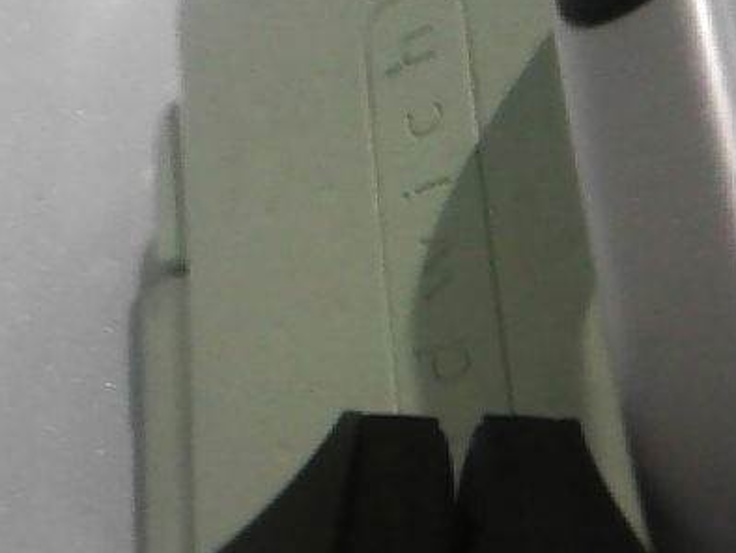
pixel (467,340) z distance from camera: 6.3in
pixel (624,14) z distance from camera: 4.4in
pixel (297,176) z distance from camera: 7.9in
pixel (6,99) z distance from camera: 12.7in
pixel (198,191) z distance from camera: 9.0in
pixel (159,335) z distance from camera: 10.4in
